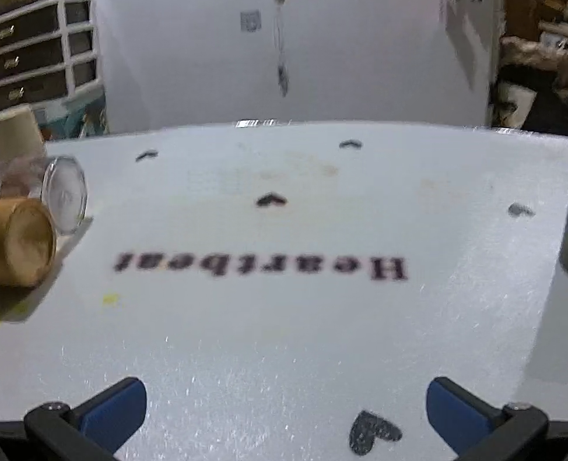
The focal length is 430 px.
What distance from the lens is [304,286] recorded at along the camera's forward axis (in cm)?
28.3

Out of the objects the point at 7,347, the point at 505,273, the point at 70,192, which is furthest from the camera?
the point at 70,192

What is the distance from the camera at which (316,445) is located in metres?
0.18

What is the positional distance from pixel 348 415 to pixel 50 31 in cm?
114.4

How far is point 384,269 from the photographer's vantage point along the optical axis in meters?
0.29

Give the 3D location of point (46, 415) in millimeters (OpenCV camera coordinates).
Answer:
(-51, 38, 77)

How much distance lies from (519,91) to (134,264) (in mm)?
1204

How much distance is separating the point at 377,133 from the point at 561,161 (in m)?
0.25

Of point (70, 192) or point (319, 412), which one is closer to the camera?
point (319, 412)

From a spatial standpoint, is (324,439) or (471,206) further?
(471,206)

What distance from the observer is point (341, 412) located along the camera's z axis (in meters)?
0.19

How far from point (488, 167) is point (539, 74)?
2.994ft

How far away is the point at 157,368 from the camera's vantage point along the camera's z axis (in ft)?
0.74

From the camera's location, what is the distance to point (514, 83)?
110.8 centimetres

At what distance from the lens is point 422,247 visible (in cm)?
31.4

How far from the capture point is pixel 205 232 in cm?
35.2

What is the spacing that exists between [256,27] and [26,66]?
633 mm

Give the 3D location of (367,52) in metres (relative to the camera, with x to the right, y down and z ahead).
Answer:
(0.220, -0.482, 1.082)

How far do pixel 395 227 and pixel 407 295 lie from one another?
0.09 meters

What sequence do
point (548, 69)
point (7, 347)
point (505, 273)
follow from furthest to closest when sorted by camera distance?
point (548, 69) > point (505, 273) > point (7, 347)

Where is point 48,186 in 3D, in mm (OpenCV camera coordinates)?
(-200, -41, 331)

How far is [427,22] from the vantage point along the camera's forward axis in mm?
1013

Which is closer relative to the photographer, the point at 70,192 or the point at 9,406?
the point at 9,406
